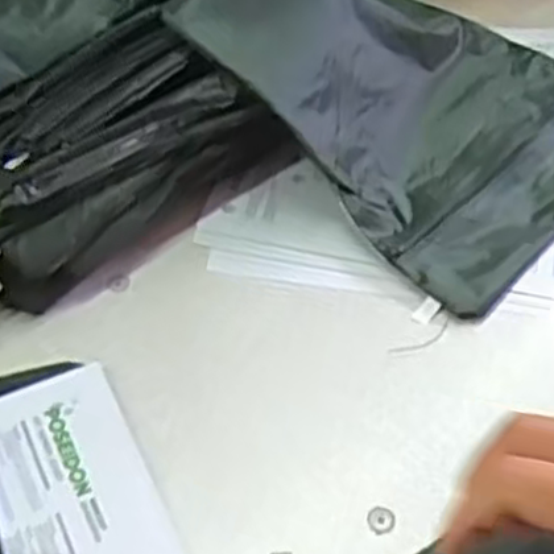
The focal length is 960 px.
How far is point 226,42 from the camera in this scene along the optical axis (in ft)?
1.99

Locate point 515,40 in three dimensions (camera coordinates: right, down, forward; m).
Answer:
(0.193, -0.191, 0.771)

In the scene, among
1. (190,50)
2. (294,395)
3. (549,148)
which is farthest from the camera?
(549,148)

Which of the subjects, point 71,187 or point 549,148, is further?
point 549,148

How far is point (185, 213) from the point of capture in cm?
61.9

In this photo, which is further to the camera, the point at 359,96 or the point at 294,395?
the point at 359,96

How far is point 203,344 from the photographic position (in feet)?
1.83

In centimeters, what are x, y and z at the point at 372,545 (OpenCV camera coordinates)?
(4.8, 13.6, 47.3)

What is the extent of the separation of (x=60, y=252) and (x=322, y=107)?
0.20m

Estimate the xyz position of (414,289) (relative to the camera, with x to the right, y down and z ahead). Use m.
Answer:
(0.085, 0.008, 0.582)

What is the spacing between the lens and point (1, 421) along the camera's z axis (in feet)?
1.68

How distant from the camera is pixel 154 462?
499 mm

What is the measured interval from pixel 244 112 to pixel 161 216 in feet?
0.27

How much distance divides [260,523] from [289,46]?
31.2 cm

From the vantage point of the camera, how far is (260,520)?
47.9 cm

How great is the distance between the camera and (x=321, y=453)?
20.09 inches

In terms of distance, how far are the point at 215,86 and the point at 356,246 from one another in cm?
13.1

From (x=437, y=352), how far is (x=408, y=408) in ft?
0.15

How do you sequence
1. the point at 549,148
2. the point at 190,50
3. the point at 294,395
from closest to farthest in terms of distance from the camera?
the point at 294,395 < the point at 190,50 < the point at 549,148

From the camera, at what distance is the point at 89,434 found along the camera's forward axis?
0.51 meters

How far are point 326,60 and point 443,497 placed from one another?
12.11 inches

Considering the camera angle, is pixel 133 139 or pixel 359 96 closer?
pixel 133 139

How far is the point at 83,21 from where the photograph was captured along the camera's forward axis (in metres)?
0.65
